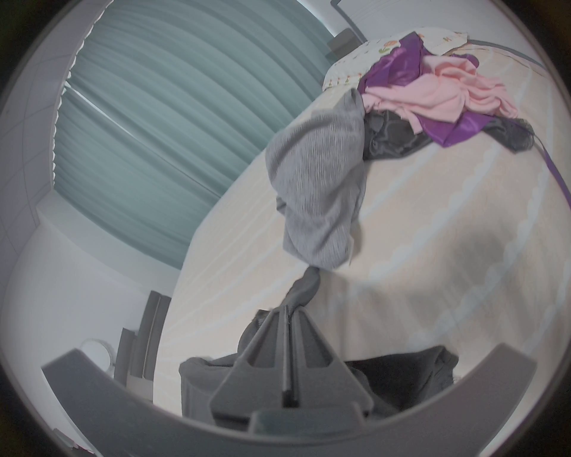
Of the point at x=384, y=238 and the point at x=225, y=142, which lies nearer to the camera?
The point at x=384, y=238
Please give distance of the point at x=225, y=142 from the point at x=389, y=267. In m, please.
Approximately 1.414 m
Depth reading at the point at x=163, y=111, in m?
Approximately 0.862 m
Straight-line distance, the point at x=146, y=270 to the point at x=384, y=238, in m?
Approximately 2.750 m
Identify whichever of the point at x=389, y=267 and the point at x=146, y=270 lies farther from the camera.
The point at x=146, y=270
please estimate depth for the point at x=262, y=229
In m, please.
Approximately 0.366 m
